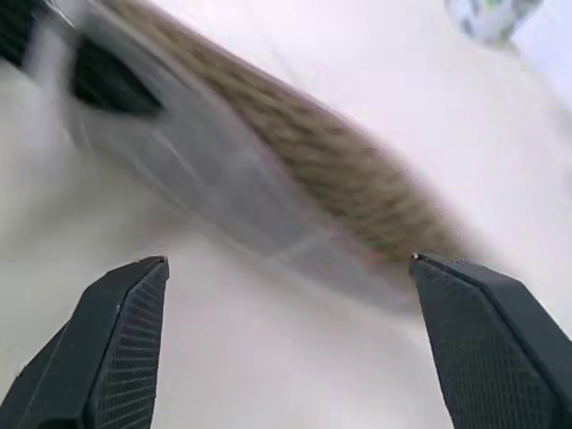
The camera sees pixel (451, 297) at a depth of 87 mm.
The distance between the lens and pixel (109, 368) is 61 mm.
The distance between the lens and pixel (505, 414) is 68 mm.
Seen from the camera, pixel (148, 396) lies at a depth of 78 mm.
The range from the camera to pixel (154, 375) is 85 mm.
